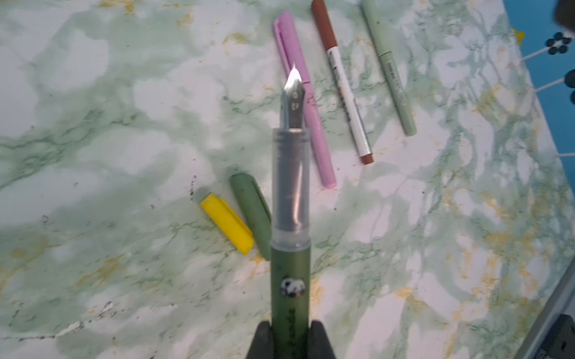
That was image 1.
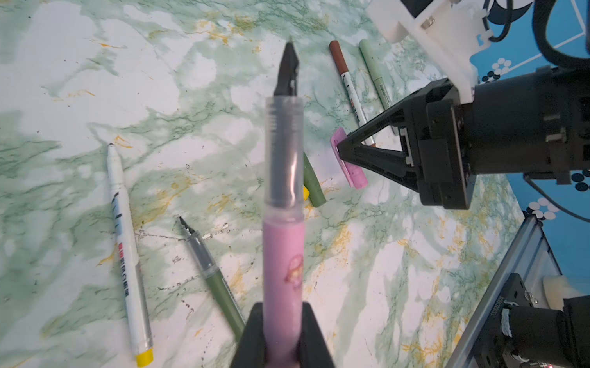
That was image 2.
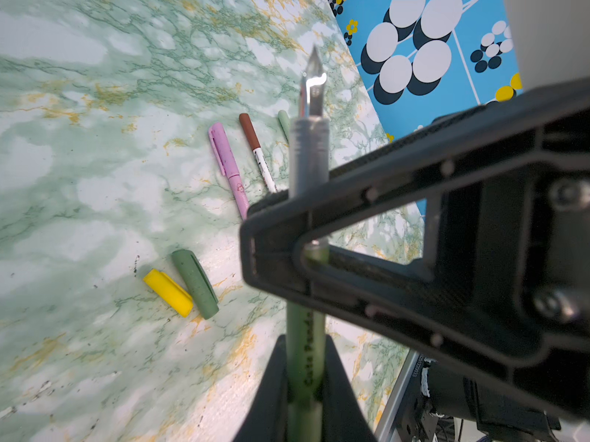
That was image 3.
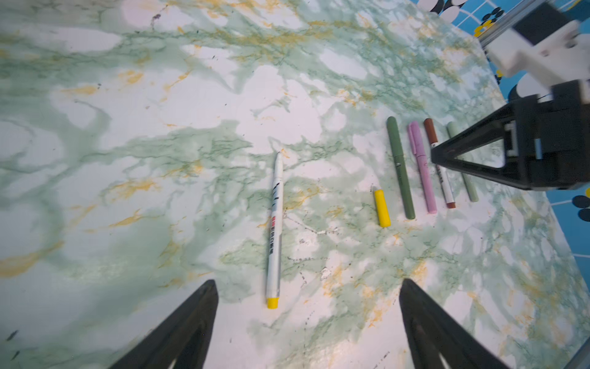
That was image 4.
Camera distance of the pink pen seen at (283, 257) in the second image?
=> ~6.9 cm
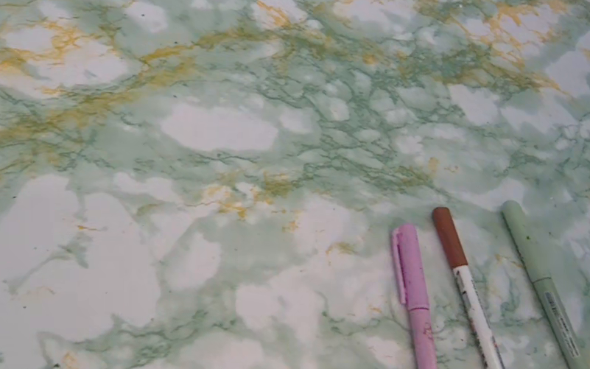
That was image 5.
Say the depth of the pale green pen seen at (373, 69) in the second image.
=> ~36.8 cm
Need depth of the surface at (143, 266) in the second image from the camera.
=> ~17.0 cm
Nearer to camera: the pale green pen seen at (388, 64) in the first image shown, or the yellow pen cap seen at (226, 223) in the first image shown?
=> the yellow pen cap
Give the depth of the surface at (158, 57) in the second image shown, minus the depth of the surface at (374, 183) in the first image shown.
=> -6.9 cm
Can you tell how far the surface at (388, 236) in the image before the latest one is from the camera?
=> ~24.8 cm
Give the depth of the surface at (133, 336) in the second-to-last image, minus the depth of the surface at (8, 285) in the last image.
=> -11.0 cm
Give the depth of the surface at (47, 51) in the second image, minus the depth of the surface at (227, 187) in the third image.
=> -9.9 cm
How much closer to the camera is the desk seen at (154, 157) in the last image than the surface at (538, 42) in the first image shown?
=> 17.9 cm
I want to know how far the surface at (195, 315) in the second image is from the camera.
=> ~18.3 cm
